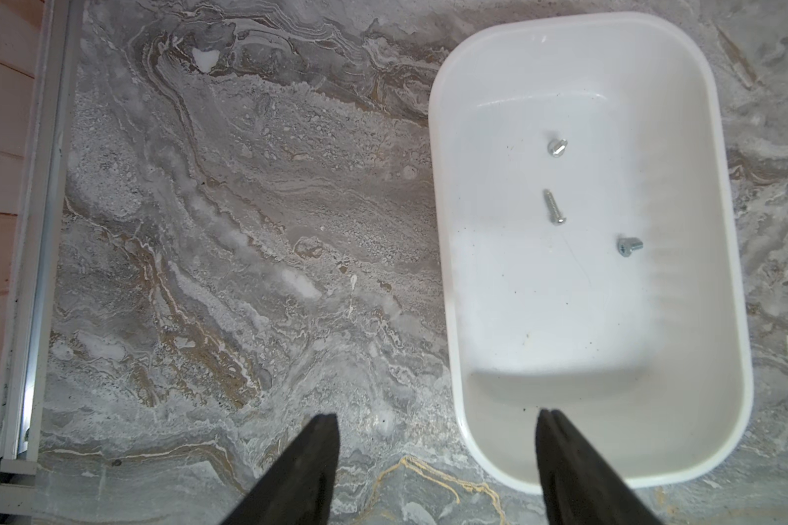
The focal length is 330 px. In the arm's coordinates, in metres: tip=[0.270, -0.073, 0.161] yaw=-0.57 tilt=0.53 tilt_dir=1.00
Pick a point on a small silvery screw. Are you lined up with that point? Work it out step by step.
Small silvery screw: at (556, 148)
Where the gripper would land: (437, 322)
Error right in the image ≈ 0.086 m
Error up in the image ≈ 0.117 m
Image right, in the arm's axes = (cos(yaw), sin(yaw)) = (cos(-0.57), sin(-0.57)) = (0.842, -0.540)
Image up, in the arm's axes = (-sin(yaw), cos(yaw)) = (0.540, 0.842)
Move = error right × image right + error up × image up = 0.086 × (0.842, -0.540) + 0.117 × (0.540, 0.842) = (0.136, 0.052) m
Target = tip + move = (0.270, -0.073) + (0.136, 0.052) = (0.406, -0.021) m
Distance to move = √(0.136² + 0.052²) = 0.146 m
Lined up (within 0.02 m)? 0.146 ≥ 0.02, so no
